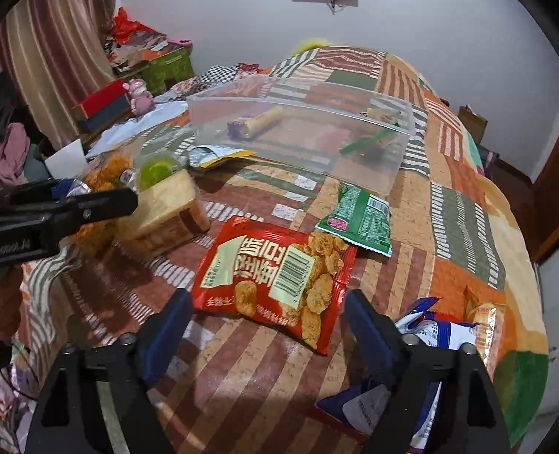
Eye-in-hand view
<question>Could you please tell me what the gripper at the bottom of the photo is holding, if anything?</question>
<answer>Nothing; its fingers are open.</answer>
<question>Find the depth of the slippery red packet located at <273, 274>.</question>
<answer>5 inches</answer>
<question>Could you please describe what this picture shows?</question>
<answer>A robot gripper's black fingers are over a table with a striped, patterned cloth, on which there are several packaged items, including a red packet and a green packet, along with a clear plastic container.</answer>
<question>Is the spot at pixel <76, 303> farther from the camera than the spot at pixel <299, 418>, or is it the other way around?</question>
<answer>the spot at pixel <76, 303></answer>
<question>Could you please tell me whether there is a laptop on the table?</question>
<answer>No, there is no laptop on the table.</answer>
